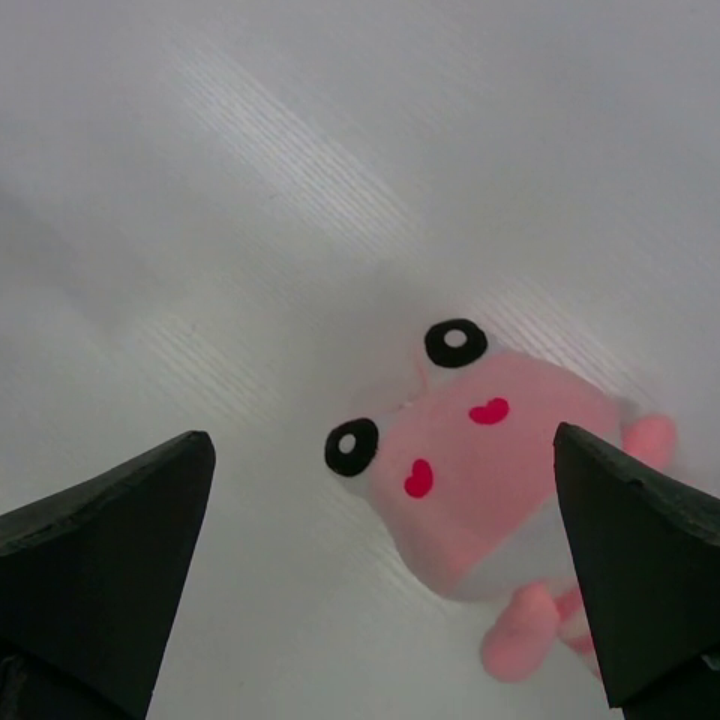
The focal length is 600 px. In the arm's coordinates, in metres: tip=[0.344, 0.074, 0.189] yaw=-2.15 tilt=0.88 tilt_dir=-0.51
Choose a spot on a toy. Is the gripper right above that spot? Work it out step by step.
Toy: pixel (453, 468)
Where the gripper would land: (413, 408)
Error right in the picture ≈ 0.017 m
Error up in the picture ≈ -0.022 m
Picture right, in the arm's axes = (cos(yaw), sin(yaw)) = (cos(-2.15), sin(-2.15)) = (-0.547, -0.837)
Picture up, in the arm's axes = (-sin(yaw), cos(yaw)) = (0.837, -0.547)
Move = error right × picture right + error up × picture up = 0.017 × (-0.547, -0.837) + (-0.022) × (0.837, -0.547) = (-0.028, -0.002) m
Target = tip + move = (0.344, 0.074) + (-0.028, -0.002) = (0.316, 0.072) m
Length of the move = √((-0.028)² + (-0.002)²) = 0.028 m
Lined up (within 0.02 m)? 0.028 ≥ 0.02, so no
